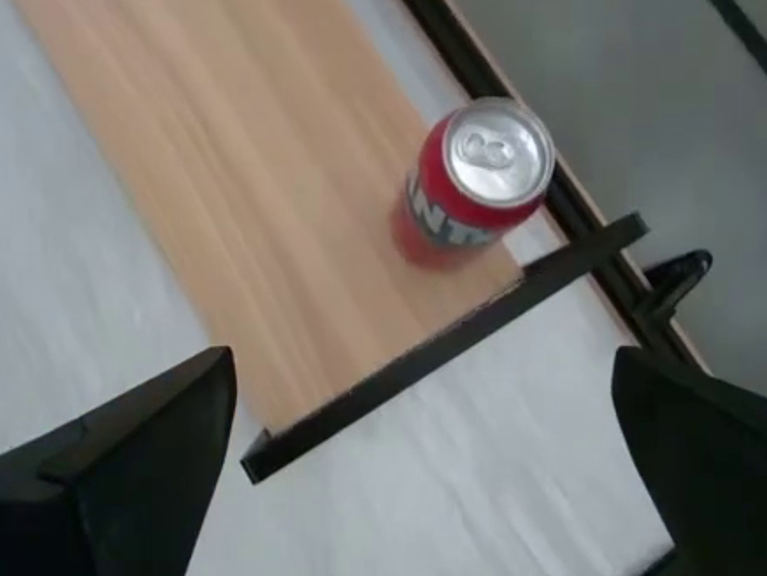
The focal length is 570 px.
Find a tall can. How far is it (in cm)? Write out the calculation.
Pixel: (476, 183)
Endpoints: (430, 132), (505, 232)
Size in pixels = √((505 − 430)² + (232 − 132)²) = 125 px
Physical size ≈ 6.0 cm
Depth = focal length × physical size / size in pixels = 570 × 6.0 / 125 = 27.4 cm
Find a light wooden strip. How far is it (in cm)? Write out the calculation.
Pixel: (255, 120)
Endpoints: (137, 204), (374, 51)
Size in pixels = √((374 − 137)² + (204 − 51)²) = 282 px
Physical size ≈ 19.6 cm
Depth = focal length × physical size / size in pixels = 570 × 19.6 / 282 = 39.6 cm
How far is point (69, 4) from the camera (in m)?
0.387
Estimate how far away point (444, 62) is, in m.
0.461
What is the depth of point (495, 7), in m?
1.422
